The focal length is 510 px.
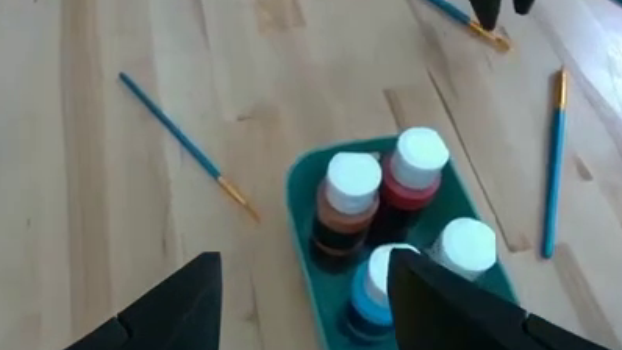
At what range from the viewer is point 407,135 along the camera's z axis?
27.2cm

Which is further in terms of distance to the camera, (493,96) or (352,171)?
(493,96)

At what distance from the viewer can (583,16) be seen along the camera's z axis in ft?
1.61

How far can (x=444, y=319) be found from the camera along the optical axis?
0.266 feet

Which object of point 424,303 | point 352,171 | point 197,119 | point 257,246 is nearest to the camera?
point 424,303

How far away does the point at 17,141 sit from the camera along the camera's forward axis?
0.36 m

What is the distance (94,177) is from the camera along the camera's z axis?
0.35 metres

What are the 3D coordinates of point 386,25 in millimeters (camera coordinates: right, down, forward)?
(66, -132, 462)

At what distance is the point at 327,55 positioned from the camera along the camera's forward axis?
1.431 feet

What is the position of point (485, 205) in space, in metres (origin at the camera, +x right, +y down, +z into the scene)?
(0.123, 0.022, 0.374)

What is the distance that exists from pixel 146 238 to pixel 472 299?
0.29m

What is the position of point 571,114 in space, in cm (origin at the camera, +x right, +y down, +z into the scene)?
(20.7, -4.8, 42.6)

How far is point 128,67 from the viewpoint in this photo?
410 millimetres

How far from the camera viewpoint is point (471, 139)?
40.4cm

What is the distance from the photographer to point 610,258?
36.1 centimetres

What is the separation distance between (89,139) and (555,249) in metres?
0.34

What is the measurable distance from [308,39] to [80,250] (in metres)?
0.25

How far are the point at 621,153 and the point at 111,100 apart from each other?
1.300 feet

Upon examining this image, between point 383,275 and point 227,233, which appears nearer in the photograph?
point 383,275

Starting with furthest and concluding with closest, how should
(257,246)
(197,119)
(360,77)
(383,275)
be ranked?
(360,77) > (197,119) > (257,246) > (383,275)

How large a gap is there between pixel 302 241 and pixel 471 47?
24.9cm

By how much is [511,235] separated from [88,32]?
374 millimetres

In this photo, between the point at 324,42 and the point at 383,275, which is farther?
the point at 324,42
